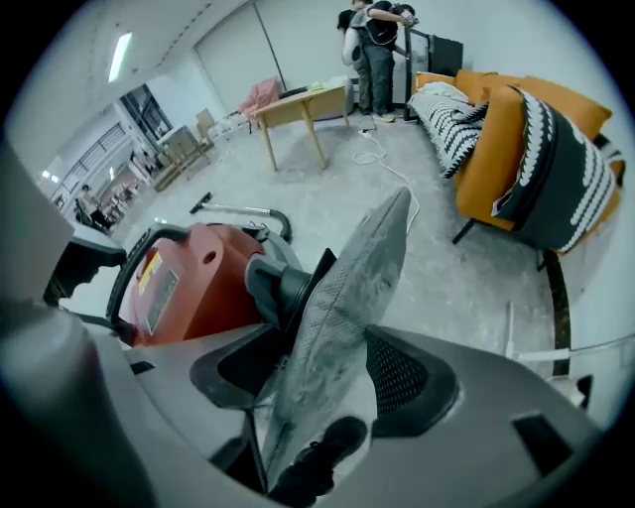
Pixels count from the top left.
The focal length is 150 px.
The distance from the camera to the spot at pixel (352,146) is 41.1 inches.
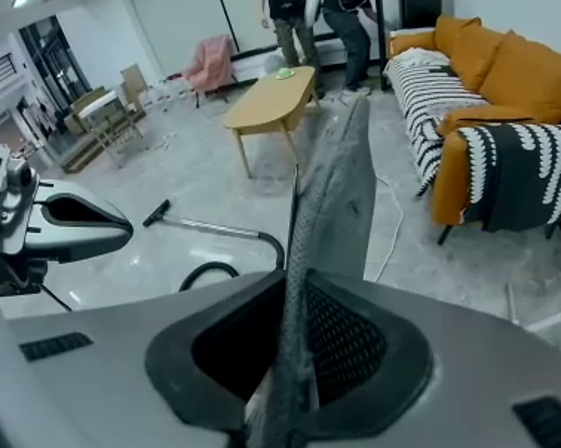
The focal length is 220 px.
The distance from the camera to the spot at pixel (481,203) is 22.7 inches.
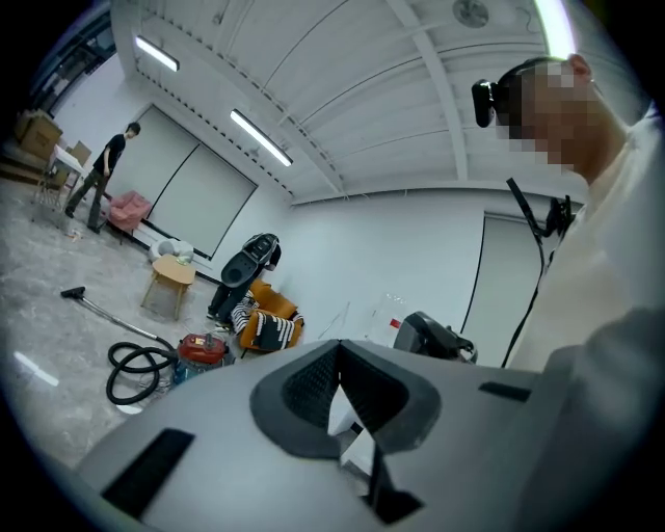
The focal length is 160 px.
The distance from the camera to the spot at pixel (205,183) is 106.8 inches.
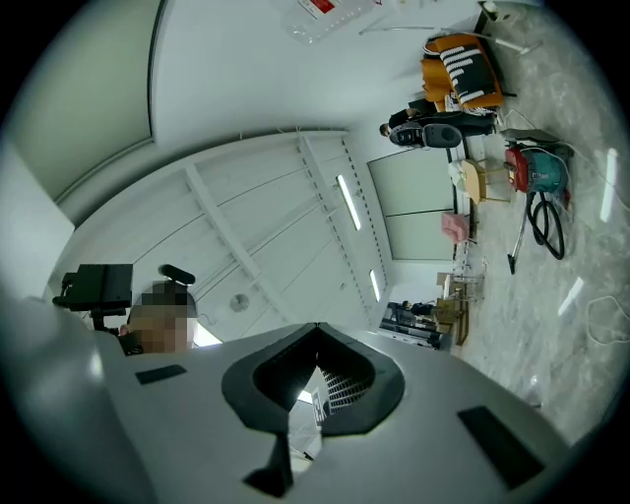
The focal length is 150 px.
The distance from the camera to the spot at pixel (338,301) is 125.0 inches.
